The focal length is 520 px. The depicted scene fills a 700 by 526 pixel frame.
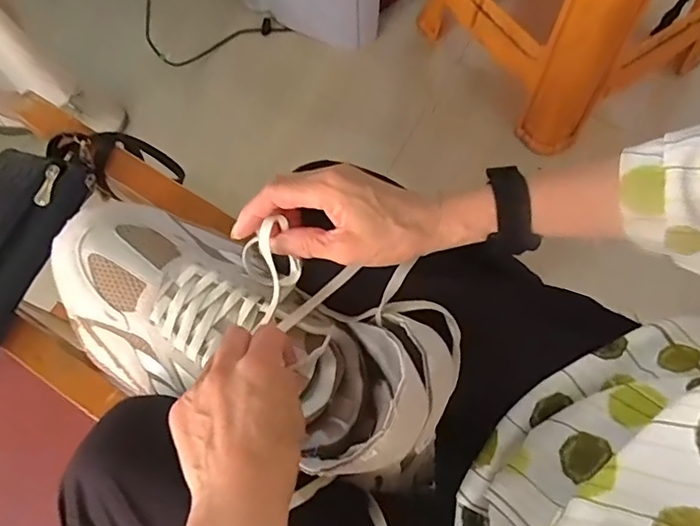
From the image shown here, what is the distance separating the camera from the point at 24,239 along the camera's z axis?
0.473m

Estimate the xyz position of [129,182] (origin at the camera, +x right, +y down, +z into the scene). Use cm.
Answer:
(-22.4, -8.1, 53.1)

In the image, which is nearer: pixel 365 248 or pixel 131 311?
pixel 365 248

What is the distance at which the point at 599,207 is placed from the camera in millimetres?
338

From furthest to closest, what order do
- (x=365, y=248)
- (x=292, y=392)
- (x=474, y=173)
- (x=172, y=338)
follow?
(x=474, y=173), (x=172, y=338), (x=365, y=248), (x=292, y=392)

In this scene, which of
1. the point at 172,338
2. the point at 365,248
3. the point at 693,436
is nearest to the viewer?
the point at 693,436

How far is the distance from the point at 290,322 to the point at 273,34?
0.789 meters

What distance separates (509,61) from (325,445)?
2.185 feet

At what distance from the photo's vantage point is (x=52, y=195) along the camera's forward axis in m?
0.484

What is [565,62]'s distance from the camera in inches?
30.28

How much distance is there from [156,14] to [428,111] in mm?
522

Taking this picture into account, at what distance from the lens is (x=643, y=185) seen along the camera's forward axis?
12.74 inches

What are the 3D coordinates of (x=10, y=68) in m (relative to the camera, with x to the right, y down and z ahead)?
(-0.430, -0.247, 0.663)

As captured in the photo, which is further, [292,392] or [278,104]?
[278,104]

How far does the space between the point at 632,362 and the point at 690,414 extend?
3.72 inches

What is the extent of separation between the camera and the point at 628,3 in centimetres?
66.4

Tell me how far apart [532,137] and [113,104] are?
2.433 ft

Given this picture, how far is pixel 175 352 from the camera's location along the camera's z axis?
15.11 inches

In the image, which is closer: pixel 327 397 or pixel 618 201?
pixel 618 201

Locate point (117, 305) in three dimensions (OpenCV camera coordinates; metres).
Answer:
(-0.174, 0.032, 0.391)

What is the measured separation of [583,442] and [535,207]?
0.152 metres

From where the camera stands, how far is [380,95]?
0.954 meters

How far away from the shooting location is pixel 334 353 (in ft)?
1.388
